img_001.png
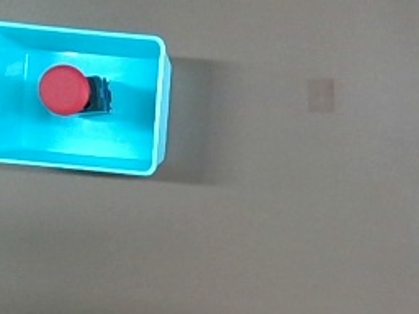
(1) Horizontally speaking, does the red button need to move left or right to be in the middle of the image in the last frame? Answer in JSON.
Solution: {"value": "right"}
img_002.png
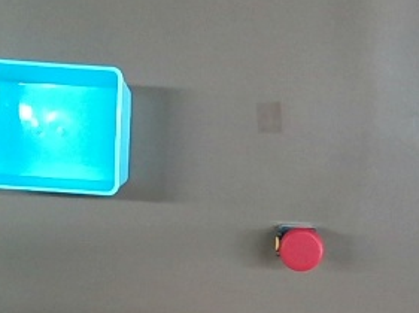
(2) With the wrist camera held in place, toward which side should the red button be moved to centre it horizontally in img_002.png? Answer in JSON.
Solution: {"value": "left"}
